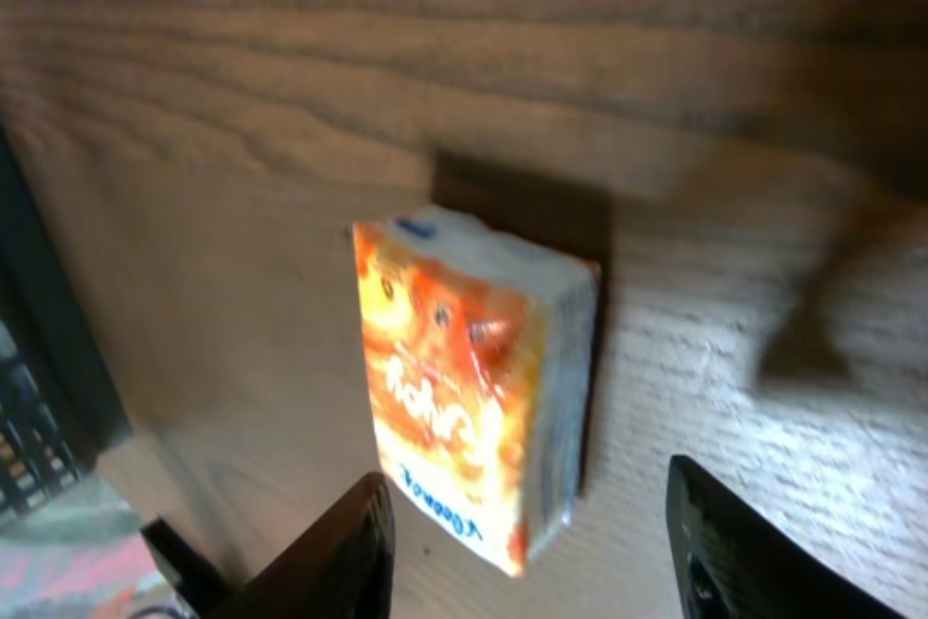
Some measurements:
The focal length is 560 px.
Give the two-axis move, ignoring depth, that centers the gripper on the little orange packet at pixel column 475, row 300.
left: 0.7 centimeters; up: 2.9 centimeters
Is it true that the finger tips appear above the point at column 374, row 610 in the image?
yes
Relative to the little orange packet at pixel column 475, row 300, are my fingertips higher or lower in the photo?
lower
